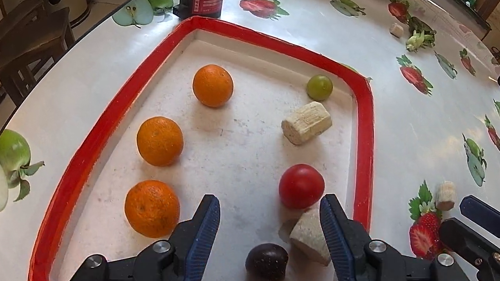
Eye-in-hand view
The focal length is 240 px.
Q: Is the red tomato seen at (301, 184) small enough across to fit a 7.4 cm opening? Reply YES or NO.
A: YES.
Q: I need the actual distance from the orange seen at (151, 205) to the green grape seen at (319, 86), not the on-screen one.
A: Approx. 17.6 cm.
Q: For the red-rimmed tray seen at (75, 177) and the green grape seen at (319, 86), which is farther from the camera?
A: The green grape.
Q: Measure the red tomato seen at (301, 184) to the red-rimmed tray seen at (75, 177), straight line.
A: Approx. 15.8 cm.
